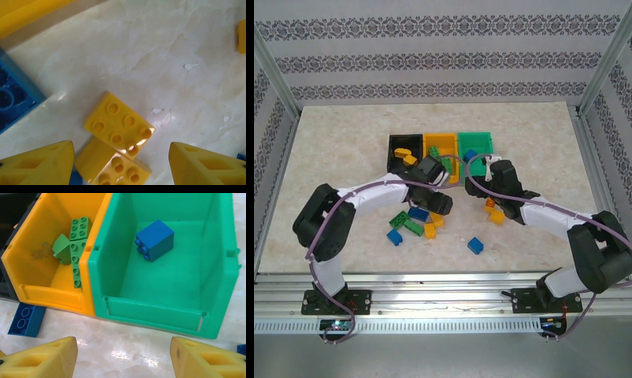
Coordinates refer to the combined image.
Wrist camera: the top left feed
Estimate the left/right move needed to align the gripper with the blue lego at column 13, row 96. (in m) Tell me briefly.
It comes to 0.067 metres to the left.
